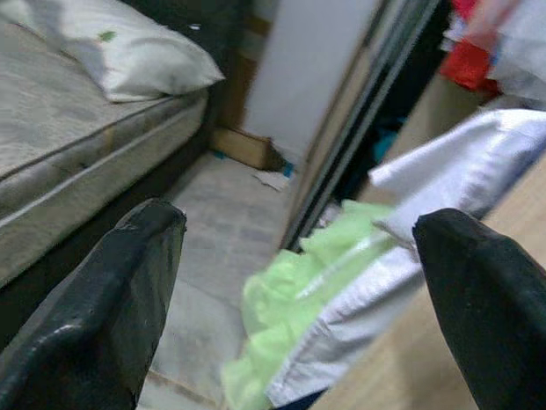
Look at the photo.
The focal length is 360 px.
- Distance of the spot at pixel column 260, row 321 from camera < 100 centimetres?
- Yep
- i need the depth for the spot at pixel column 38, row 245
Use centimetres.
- I'd say 68.6 centimetres.
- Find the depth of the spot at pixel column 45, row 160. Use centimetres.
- I'd say 64.2 centimetres.
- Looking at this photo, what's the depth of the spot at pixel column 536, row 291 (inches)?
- I'd estimate 2.5 inches.
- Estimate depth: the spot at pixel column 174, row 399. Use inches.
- Approximately 31.7 inches.
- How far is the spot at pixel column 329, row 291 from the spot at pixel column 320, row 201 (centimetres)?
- I'd say 48.4 centimetres.
